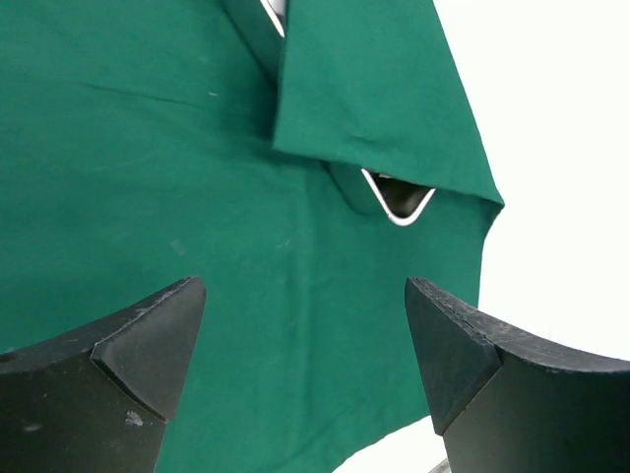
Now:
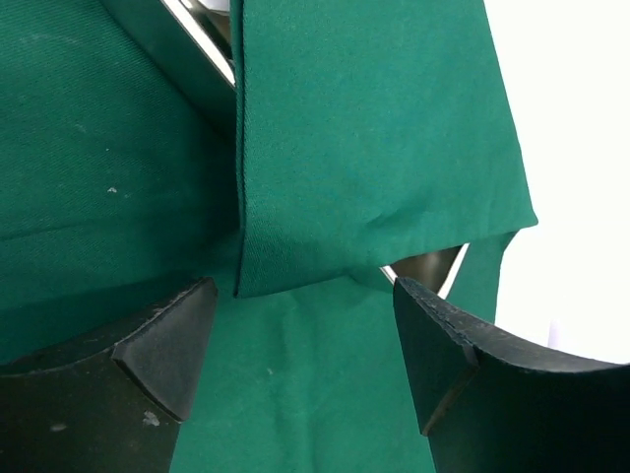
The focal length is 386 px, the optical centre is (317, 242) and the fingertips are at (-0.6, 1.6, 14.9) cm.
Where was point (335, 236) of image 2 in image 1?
[329, 131]
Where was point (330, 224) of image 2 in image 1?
[327, 124]
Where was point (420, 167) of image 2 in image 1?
[393, 118]
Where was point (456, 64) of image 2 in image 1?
[421, 65]
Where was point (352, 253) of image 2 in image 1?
[341, 148]
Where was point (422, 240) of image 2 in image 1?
[392, 166]
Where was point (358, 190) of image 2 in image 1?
[348, 115]
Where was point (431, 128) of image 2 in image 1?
[402, 98]
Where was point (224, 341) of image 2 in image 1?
[259, 207]
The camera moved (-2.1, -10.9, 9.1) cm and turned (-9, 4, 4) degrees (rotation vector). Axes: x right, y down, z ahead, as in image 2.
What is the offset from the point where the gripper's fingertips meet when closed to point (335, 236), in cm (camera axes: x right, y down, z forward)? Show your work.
In image 1: (329, 131)
Lens distortion: small
With the camera's turn undone = (329, 131) rotated by (9, -4, -4) degrees = (291, 62)
Parallax in y = 62 − 236 = -174 px
Pixels from centre = 62 − 242 = -180 px
Depth = (focal length × move down − pixels from centre × move ahead) / parallax = (386 × (-10.9) − (-180) × 9.1) / (-174) = (-4207.4 − (-1638)) / (-174) = -2569.4 / (-174) = 14.8 cm
Right of the camera = (x − centre x) × depth / focal length = (335 − 317) × 14.8 / 386 = 0.7 cm
Down from the camera = (y − centre y) × depth / focal length = (236 − 242) × 14.8 / 386 = -0.2 cm
Offset = (right, down, depth) − fingertips = (0.7, -0.2, 14.8) − (-0.6, 1.6, 14.9) = (1.3, -1.8, -0.1) cm
Would closing now pinch that exact spot? maybe
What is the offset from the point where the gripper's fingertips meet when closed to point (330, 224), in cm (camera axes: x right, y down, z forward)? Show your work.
In image 1: (327, 124)
Lens distortion: small
With the camera's turn undone = (327, 124) rotated by (9, -4, -4) degrees = (289, 54)
Parallax in y = 54 − 224 = -170 px
Pixels from centre = 54 − 242 = -188 px
Depth = (focal length × move down − pixels from centre × move ahead) / parallax = (386 × (-10.9) − (-188) × 9.1) / (-170) = (-4207.4 − (-1710.8)) / (-170) = -2496.6 / (-170) = 14.7 cm
Right of the camera = (x − centre x) × depth / focal length = (330 − 317) × 14.7 / 386 = 0.5 cm
Down from the camera = (y − centre y) × depth / focal length = (224 − 242) × 14.7 / 386 = -0.7 cm
Offset = (right, down, depth) − fingertips = (0.5, -0.7, 14.7) − (-0.6, 1.6, 14.9) = (1.1, -2.3, -0.2) cm
Would closing now pinch that exact spot? no
